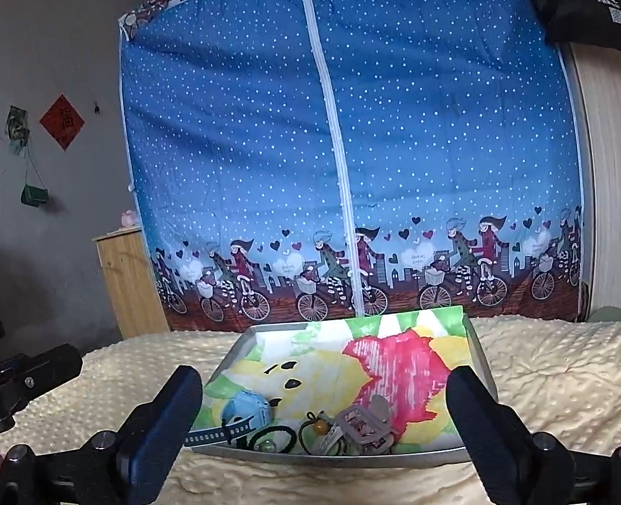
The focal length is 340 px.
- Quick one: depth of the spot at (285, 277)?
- 1.03 meters
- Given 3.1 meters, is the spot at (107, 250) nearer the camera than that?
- yep
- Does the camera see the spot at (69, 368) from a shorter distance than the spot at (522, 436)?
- nope
